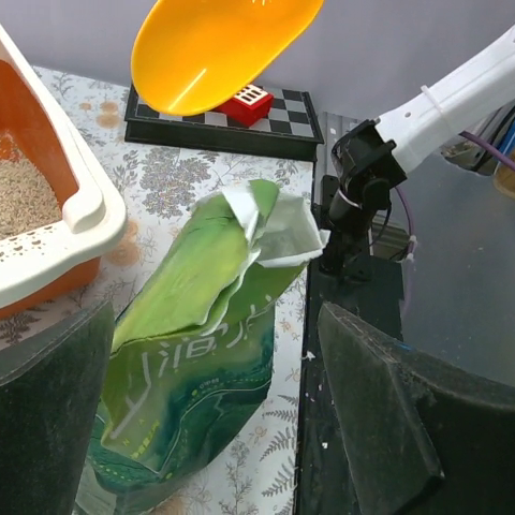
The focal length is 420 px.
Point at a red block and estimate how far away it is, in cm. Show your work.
Position in the image: (251, 104)
Endpoints: (232, 118), (267, 93)
Apparent size = √((267 − 232)² + (118 − 93)²) = 43 px
Actual size ≈ 6.9 cm
Depth = focal length × actual size ÷ apparent size = 420 × 6.9 ÷ 43 = 67.4 cm
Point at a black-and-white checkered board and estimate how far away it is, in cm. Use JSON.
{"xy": [289, 118], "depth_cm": 70.6}
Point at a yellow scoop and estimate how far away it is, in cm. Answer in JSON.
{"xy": [201, 50], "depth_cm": 21.5}
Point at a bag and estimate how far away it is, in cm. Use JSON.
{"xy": [189, 372], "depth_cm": 28.2}
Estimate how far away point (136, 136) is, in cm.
65.7
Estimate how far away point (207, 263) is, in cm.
17.1
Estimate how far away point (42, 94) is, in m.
0.423
